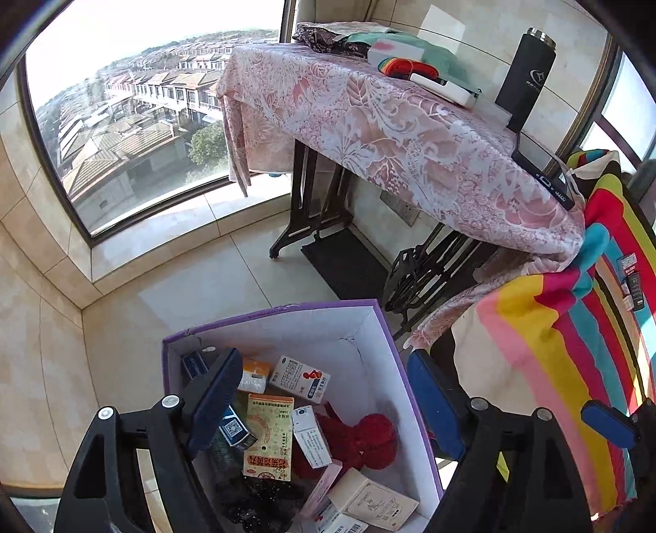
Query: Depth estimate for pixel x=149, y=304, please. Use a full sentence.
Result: The estimated depth of pixel x=149, y=304 from the camera is 77.9 centimeters.
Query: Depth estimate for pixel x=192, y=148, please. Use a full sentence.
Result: The estimated depth of pixel x=192, y=148 from the camera is 84.5 centimeters.
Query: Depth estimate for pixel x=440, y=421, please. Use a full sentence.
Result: The estimated depth of pixel x=440, y=421 from the camera is 7.6 centimeters.
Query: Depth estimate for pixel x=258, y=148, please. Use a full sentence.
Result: The estimated depth of pixel x=258, y=148 from the camera is 71.9 centimeters.
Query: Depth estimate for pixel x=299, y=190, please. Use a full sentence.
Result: The estimated depth of pixel x=299, y=190 from the camera is 75.0 centimeters.
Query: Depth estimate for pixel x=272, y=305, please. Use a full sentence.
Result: The estimated depth of pixel x=272, y=305 from the camera is 85.2 centimeters.
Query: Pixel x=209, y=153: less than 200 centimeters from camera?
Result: yes
